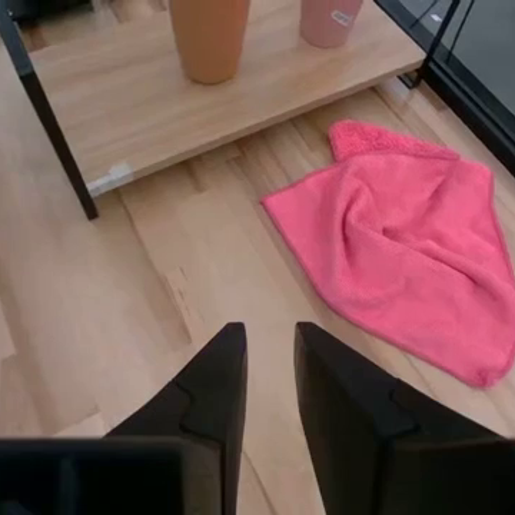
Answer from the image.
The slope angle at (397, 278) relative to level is 19 degrees.
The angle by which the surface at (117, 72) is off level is 1 degree.
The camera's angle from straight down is 27 degrees.
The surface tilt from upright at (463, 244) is 83 degrees.
